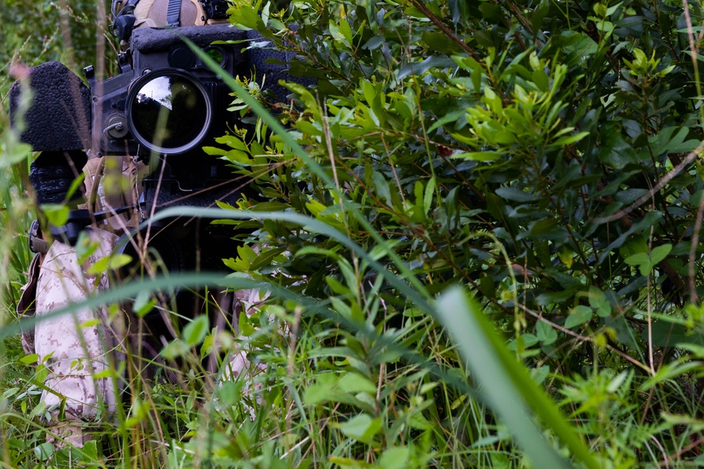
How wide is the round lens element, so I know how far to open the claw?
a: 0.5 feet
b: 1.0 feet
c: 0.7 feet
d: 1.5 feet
a
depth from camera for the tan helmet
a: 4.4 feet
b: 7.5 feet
b
